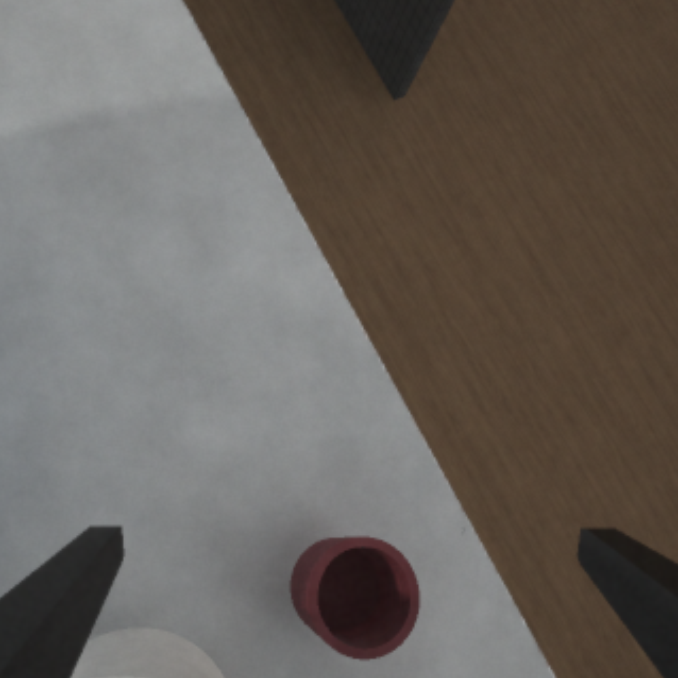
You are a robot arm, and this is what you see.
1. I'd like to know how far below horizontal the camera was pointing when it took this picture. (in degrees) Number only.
66
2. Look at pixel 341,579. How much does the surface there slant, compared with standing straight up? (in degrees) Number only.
90
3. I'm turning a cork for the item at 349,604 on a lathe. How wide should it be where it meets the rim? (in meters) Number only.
0.03
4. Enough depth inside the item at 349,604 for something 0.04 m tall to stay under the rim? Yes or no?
No
